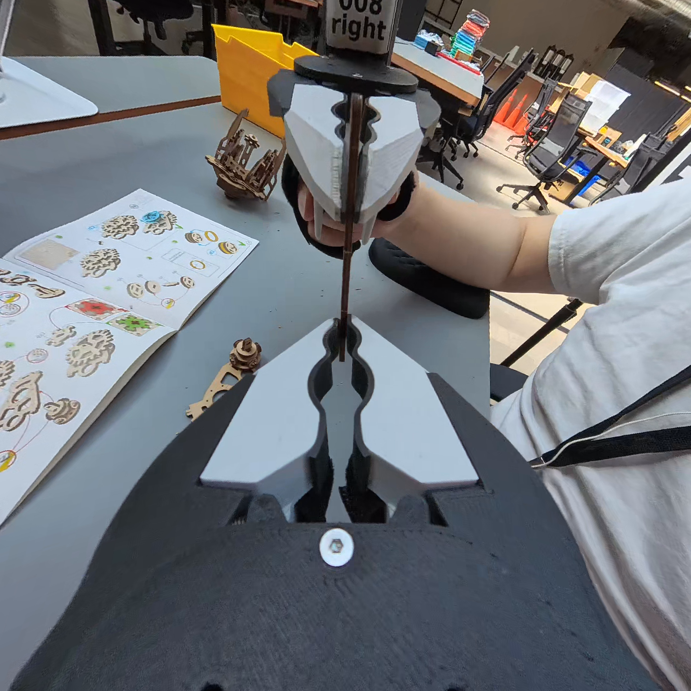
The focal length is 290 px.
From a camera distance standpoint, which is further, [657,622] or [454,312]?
[454,312]

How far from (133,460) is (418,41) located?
3.751 metres

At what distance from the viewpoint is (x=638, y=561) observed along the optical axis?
7.84 inches

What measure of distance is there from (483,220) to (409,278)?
0.345ft

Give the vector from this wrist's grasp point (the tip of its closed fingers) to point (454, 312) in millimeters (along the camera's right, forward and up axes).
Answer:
(146, 234, 29)

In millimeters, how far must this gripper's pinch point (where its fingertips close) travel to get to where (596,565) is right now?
269

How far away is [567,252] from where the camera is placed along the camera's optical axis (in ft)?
1.042

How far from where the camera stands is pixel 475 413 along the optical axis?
0.081 metres

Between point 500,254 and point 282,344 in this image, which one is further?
point 500,254

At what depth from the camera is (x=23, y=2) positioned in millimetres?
2375

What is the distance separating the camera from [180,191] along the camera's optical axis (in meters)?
0.346

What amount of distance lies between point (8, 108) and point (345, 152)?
0.485 meters

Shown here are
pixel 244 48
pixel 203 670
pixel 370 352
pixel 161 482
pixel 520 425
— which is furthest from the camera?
pixel 244 48

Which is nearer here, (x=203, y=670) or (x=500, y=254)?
(x=203, y=670)

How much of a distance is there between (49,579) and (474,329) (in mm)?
413

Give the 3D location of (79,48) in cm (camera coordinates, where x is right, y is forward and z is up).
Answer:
(-202.9, 221.4, 226.6)

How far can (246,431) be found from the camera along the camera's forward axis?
7.6 cm

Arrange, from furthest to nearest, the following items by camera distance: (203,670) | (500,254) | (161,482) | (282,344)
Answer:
(500,254), (282,344), (161,482), (203,670)

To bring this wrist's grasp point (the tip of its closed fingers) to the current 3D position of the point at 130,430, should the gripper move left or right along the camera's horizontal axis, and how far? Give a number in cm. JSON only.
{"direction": "left", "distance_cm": 13.7}

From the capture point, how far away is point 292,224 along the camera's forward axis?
0.383 metres

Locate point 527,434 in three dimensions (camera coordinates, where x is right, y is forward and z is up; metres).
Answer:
(0.193, 0.307, -0.095)

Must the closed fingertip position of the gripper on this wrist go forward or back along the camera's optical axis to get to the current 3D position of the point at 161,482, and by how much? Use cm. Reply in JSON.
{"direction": "back", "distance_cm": 8.8}

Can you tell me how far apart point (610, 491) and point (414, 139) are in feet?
0.950

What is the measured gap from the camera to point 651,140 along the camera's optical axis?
240.8cm

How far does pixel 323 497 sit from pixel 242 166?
1.189ft

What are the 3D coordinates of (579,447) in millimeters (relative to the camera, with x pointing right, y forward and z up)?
(203, 252, -89)

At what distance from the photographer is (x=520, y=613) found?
0.043m
